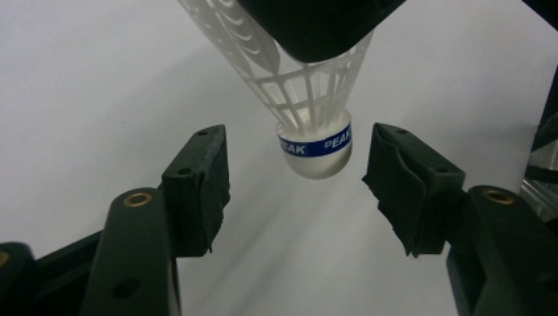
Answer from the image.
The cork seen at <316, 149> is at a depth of 0.088 meters.
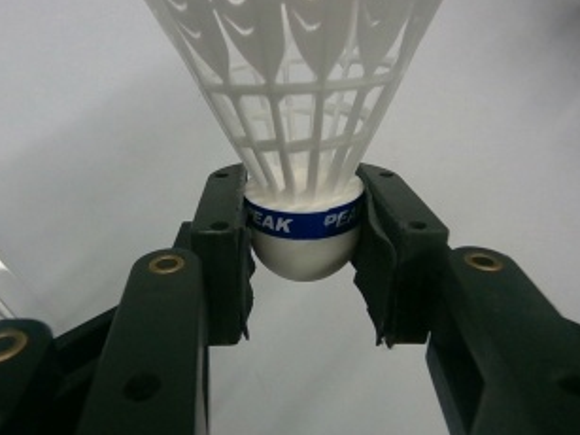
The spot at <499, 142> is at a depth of 0.252 meters.
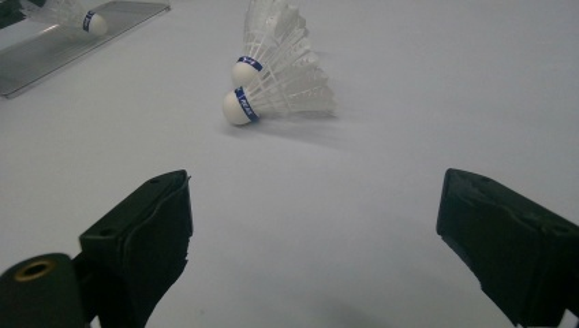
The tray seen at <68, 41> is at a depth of 0.399 meters.
